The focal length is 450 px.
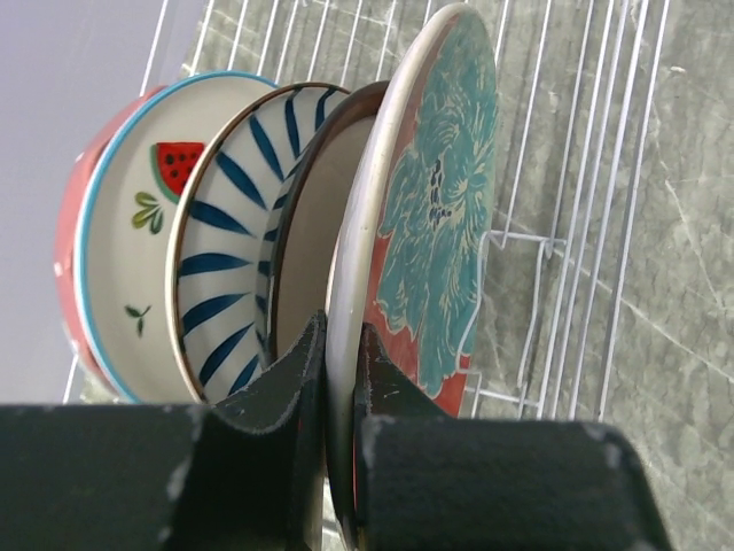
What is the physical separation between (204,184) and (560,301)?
0.828 ft

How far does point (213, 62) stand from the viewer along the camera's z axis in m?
0.43

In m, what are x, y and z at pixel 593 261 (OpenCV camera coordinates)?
(0.163, -0.012, 0.318)

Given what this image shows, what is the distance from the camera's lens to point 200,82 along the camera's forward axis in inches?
8.57

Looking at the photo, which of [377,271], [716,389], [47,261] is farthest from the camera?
[47,261]

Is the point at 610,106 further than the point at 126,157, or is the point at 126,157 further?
the point at 610,106

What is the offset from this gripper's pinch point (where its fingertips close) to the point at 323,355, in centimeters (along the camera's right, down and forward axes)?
(-0.4, 0.1, -3.8)

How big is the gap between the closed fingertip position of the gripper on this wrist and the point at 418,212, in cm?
5.8

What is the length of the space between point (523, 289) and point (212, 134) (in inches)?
9.18

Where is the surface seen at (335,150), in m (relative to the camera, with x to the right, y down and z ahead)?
(-0.012, -0.051, 0.178)

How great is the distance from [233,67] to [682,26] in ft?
1.21

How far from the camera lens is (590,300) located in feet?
1.03

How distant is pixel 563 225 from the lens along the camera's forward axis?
32.7cm

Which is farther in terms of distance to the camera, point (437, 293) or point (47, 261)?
point (47, 261)

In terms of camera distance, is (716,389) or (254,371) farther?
(716,389)

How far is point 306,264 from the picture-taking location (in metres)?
0.17

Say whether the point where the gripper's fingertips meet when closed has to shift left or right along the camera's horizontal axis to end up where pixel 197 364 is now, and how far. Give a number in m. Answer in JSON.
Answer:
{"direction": "left", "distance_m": 0.069}

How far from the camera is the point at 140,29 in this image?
39.3cm

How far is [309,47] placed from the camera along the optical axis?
1.320 feet

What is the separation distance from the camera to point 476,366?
0.33 m

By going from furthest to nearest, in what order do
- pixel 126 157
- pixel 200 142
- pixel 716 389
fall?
pixel 716 389
pixel 200 142
pixel 126 157

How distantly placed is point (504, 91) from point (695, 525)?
1.075 feet

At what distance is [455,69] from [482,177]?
71 millimetres

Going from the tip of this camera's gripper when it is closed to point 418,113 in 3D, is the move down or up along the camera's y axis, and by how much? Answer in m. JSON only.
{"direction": "up", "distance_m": 0.074}

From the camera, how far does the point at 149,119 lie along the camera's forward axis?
0.21m

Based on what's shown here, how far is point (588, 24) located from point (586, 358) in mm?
252

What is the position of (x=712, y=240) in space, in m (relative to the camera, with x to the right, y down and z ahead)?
(0.235, -0.026, 0.300)
